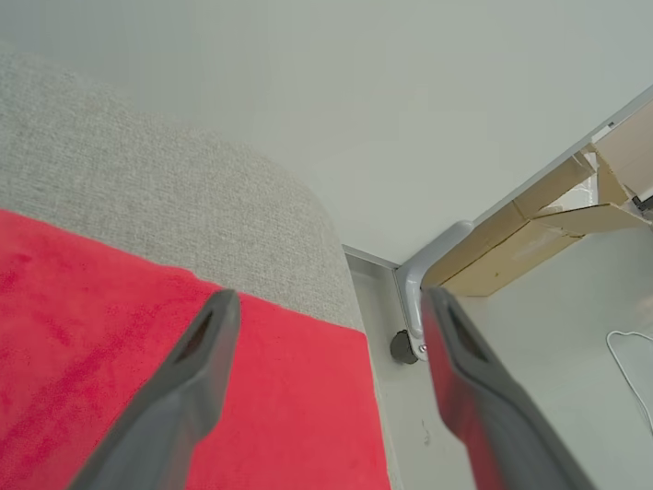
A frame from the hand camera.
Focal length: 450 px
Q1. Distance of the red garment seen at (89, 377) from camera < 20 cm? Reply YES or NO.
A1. YES

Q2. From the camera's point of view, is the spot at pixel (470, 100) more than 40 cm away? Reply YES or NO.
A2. YES

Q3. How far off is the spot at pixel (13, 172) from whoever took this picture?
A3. 20.3 cm

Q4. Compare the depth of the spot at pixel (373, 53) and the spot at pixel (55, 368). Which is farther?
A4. the spot at pixel (373, 53)

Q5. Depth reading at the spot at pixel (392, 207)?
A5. 78.8 cm

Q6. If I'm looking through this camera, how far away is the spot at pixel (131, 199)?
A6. 23.8 cm

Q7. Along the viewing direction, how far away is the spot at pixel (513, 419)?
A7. 7.2 cm

